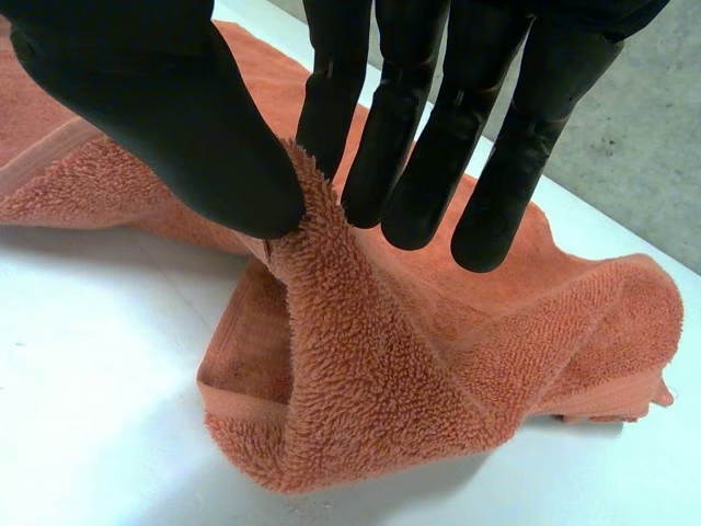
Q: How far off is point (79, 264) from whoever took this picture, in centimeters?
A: 19.4 centimeters
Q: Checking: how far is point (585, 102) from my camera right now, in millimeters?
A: 547 millimeters
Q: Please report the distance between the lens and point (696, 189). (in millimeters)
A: 502 millimeters
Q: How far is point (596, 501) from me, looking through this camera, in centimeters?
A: 20.8 centimeters
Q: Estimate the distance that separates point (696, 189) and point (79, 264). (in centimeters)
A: 62.1 centimeters
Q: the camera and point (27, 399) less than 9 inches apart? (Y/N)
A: Y
